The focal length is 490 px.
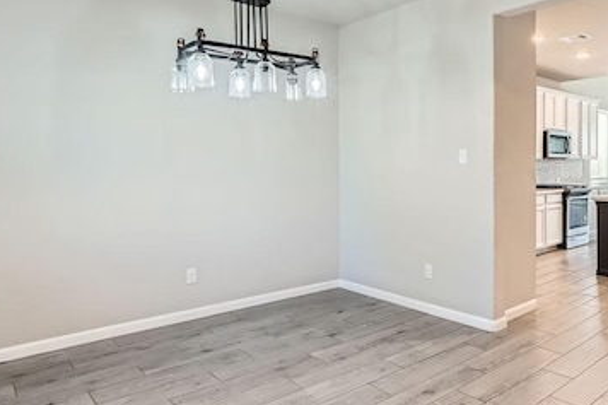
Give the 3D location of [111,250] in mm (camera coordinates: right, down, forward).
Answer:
(-1361, 335, 3966)

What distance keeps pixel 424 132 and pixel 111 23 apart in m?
2.51

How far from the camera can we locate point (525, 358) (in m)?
3.05

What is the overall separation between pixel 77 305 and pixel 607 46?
18.7ft

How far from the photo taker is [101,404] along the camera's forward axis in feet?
9.68

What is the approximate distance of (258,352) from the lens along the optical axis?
11.5 ft

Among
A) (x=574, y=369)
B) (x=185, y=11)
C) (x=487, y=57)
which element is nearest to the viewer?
(x=574, y=369)

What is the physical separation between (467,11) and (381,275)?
2.45 meters

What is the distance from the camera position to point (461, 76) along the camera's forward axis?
368cm

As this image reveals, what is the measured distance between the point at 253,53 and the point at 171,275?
2.06 m

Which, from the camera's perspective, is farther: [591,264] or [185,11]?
[591,264]

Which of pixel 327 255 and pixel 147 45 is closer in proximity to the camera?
pixel 147 45

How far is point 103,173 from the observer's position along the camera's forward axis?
389 centimetres

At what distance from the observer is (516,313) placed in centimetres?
380

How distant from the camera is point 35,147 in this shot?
365 centimetres

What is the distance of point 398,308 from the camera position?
429 cm

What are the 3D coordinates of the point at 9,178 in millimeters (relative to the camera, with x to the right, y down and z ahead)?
(-1862, -173, 3597)

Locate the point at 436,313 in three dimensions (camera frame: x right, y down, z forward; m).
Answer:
(1.11, 0.92, 4.03)

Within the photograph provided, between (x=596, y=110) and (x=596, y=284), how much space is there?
4.29 metres

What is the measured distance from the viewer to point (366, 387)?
112 inches

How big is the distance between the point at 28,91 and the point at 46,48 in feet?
1.04

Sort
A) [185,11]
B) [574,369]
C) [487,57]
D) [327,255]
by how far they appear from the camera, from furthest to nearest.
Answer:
[327,255] > [185,11] > [487,57] > [574,369]

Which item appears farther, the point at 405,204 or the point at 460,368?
the point at 405,204
